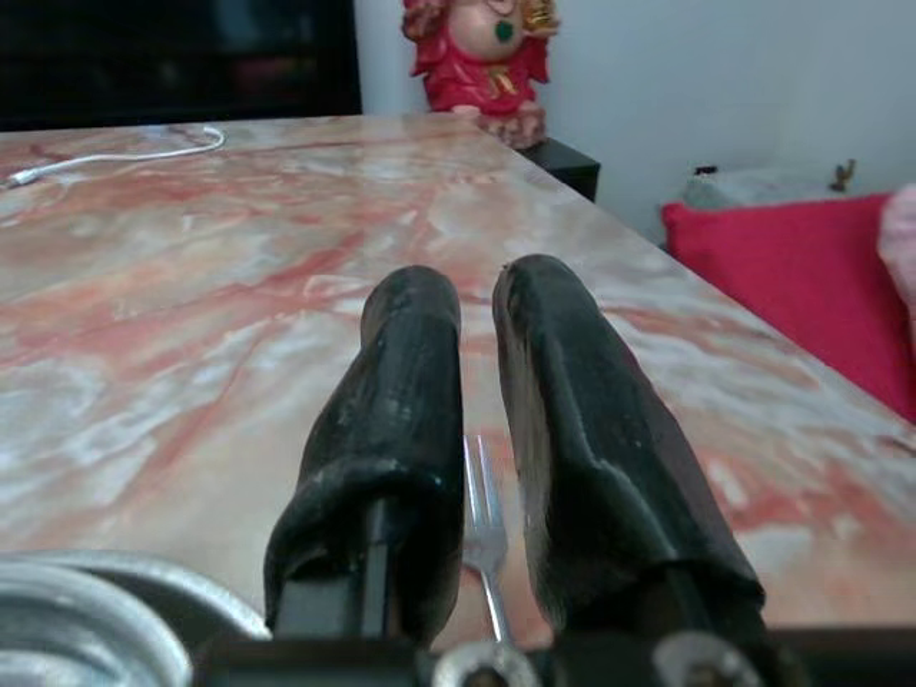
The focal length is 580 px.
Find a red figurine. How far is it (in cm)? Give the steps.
Position in the image: (480, 59)
Opposite edges: (412, 75), (547, 75)
Apparent size = 547 − 412 = 135 px
True size ≈ 30.0 cm
Depth = focal length × true size / apparent size = 580 × 30.0 / 135 = 128.9 cm
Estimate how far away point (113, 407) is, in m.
0.28
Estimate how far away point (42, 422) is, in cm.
26.7
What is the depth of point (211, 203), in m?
0.51
